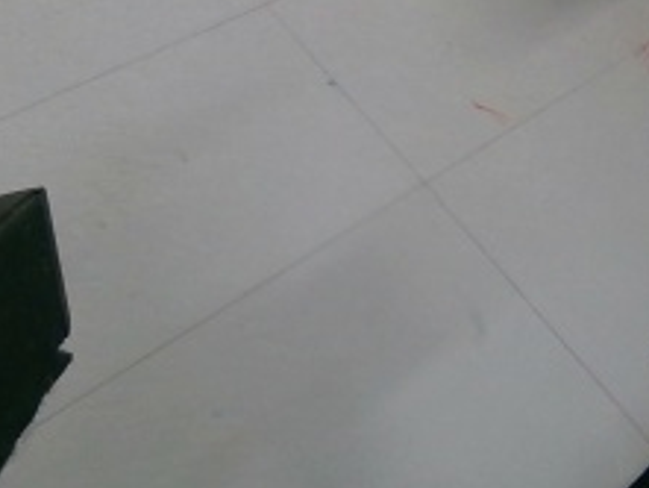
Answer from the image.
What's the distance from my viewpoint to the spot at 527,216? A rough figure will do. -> Somewhere near 0.21 metres.
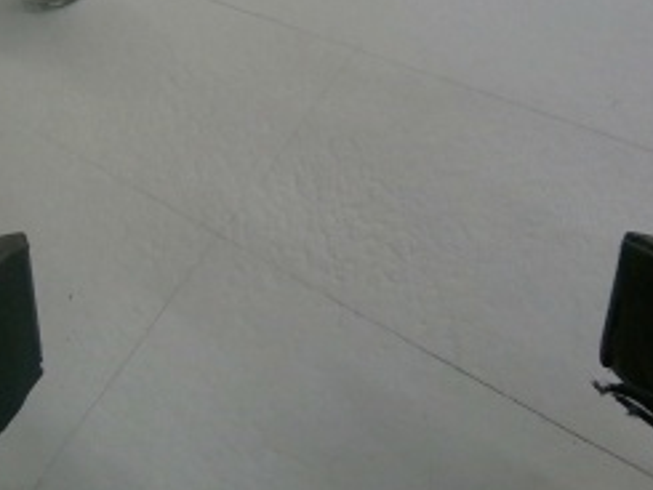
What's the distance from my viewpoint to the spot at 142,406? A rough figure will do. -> Somewhere near 0.17 metres.
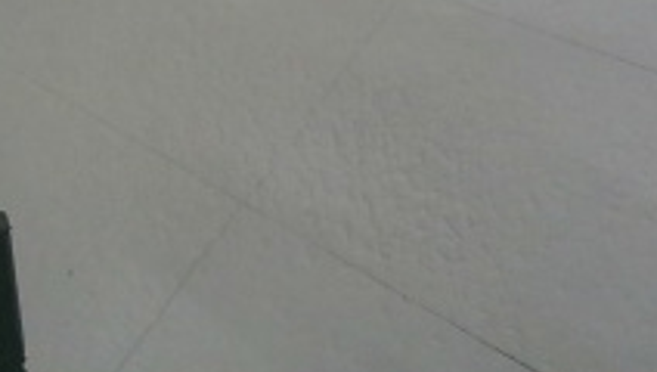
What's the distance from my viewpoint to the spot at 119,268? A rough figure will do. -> Somewhere near 0.19 metres.
